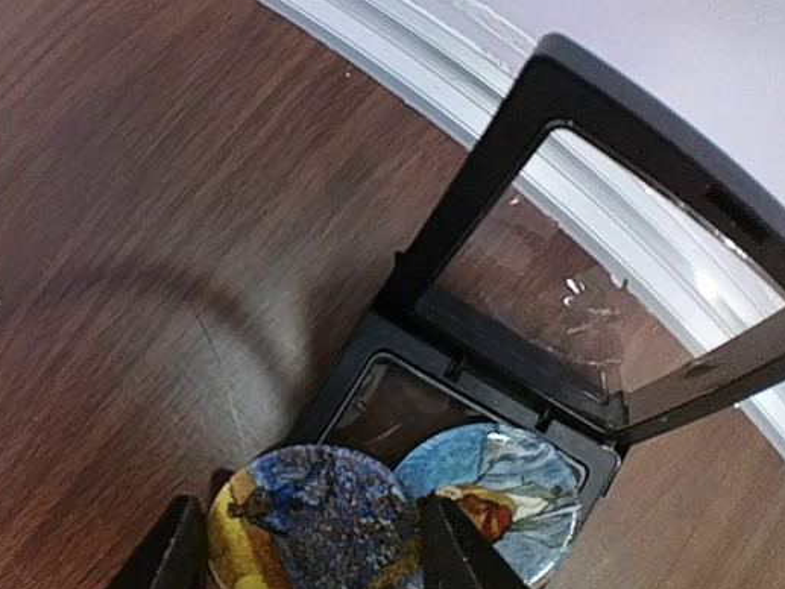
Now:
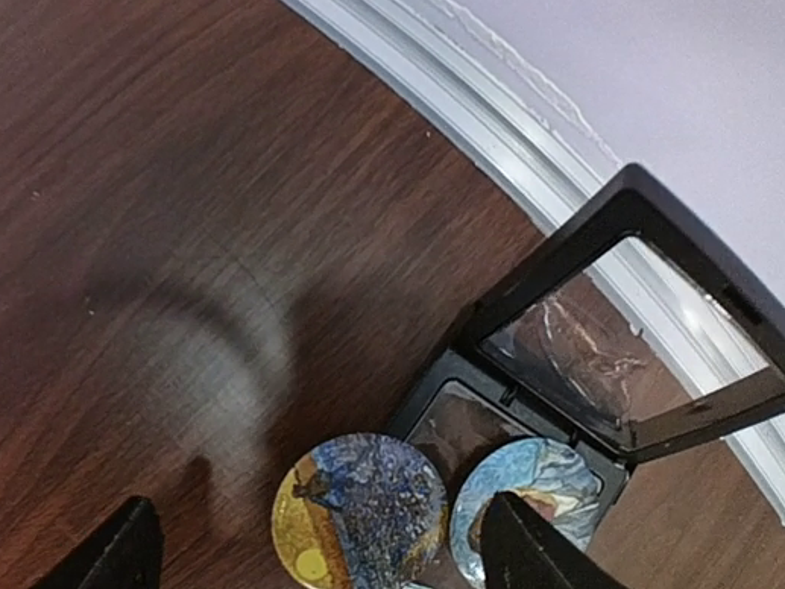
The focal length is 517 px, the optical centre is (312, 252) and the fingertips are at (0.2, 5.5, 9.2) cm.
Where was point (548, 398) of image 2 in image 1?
[510, 370]
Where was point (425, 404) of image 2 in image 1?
[350, 384]
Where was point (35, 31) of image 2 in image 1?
out of view
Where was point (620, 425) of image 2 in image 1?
[607, 398]
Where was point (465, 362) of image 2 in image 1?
[396, 328]
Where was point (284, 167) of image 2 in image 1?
[187, 127]
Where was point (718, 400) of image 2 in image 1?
[726, 356]
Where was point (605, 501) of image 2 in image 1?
[591, 493]
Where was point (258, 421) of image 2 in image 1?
[166, 411]
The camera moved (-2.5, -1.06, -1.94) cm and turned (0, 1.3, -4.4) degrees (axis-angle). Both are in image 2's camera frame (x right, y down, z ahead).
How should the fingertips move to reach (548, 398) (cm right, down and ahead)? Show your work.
Match in image 1: (510, 370)
Lens distortion: too large to triangulate
Depth by eye ≈ 12.1 cm
Right of the camera ≈ 6.1 cm
Down from the camera ≈ 3.8 cm
Offset = (right, down, depth) - fingertips = (6.1, 3.8, 12.1) - (0.2, 5.5, 9.2) = (5.9, -1.7, 2.9) cm
Between the fingers? no
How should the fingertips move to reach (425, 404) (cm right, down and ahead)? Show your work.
Match in image 1: (350, 384)
Lens distortion: small
Corrected for the turn = (350, 384) rotated by (0, -1.3, 4.4) degrees = (328, 386)
Shift in x = 328 - 425 = -97 px
Pixels from centre = 328 - 312 = 16 px
Depth = (focal length · move right - pixels from centre · move ahead) / shift = (517 · (-2.5) - 16 · (-1.94)) / (-97) = (-1292.5 - (-31.04)) / (-97) = -1261.46 / (-97) = 13.0 cm
Right of the camera ≈ 3.0 cm
Down from the camera ≈ 4.0 cm
Offset = (right, down, depth) - fingertips = (3.0, 4.0, 13.0) - (0.2, 5.5, 9.2) = (2.8, -1.5, 3.8) cm
Between the fingers? no
